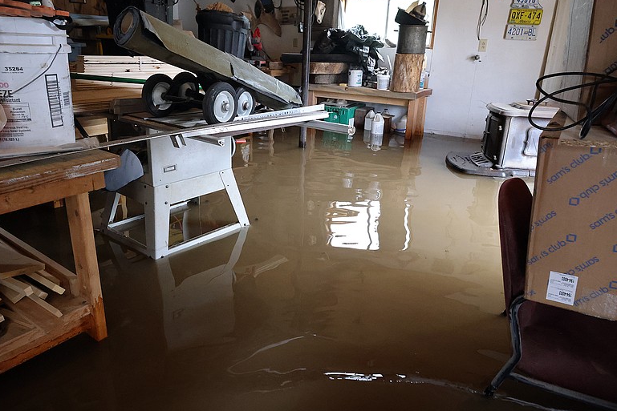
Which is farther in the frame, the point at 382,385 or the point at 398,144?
the point at 398,144

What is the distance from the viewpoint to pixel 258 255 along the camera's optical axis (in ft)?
8.05

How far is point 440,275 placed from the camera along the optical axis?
2345 millimetres

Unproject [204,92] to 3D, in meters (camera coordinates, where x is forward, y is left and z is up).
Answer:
(2.18, 0.53, 0.57)

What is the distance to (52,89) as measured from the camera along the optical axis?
1.33 meters

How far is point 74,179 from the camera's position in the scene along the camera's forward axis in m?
1.32

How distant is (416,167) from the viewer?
4.36 meters

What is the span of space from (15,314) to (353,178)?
2.86 meters

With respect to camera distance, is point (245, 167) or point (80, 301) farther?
point (245, 167)

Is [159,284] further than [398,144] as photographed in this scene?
No

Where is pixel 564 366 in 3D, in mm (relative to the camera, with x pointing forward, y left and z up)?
(1394, -782, -491)

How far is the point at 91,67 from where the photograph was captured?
9.64 feet

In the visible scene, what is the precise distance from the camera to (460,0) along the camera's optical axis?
17.7 ft

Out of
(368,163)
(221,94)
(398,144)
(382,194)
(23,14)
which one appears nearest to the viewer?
(23,14)

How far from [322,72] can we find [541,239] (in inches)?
182

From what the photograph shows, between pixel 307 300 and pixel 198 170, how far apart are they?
0.95 m

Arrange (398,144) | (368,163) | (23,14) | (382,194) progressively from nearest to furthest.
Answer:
(23,14) < (382,194) < (368,163) < (398,144)

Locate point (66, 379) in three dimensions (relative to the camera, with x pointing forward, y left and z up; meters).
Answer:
(1.53, 0.85, -0.60)

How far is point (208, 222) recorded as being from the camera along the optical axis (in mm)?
2862

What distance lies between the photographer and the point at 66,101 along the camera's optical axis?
140 cm

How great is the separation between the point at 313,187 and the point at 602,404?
2.53m

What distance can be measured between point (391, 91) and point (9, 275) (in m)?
4.46

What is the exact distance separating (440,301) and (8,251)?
1.90m
